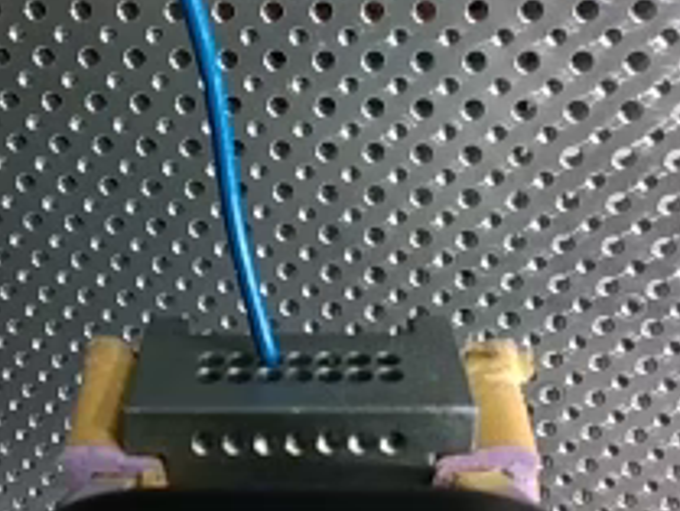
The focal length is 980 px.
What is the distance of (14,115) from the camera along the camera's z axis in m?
0.42

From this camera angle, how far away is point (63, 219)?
448 mm

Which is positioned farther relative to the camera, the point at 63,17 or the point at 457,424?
the point at 63,17

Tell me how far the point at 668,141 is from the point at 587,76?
0.04m

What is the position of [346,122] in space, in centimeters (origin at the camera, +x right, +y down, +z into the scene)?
(0.3, -5.6, 40.7)

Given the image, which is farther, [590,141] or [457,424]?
[590,141]

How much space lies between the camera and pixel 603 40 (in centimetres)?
37.8

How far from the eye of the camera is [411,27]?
38.4 cm

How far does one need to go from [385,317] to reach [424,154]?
8.3 centimetres

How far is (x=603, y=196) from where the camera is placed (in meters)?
0.41

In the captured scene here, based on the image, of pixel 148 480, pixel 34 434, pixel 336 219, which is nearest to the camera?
pixel 148 480

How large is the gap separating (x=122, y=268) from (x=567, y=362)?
211mm

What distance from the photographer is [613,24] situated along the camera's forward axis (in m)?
0.37

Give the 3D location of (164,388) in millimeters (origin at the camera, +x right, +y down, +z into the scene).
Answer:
(-21, 16, 115)

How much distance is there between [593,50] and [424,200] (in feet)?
0.30

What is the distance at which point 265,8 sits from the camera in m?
0.39

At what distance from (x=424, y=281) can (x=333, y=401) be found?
1.087 feet

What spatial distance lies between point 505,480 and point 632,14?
29.6cm

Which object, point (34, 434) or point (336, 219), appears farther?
point (34, 434)

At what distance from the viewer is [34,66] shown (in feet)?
1.35

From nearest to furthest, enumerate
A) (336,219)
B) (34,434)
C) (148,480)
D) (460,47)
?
1. (148,480)
2. (460,47)
3. (336,219)
4. (34,434)

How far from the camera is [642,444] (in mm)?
470

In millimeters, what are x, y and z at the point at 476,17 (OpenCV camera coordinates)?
(53, -92, 381)
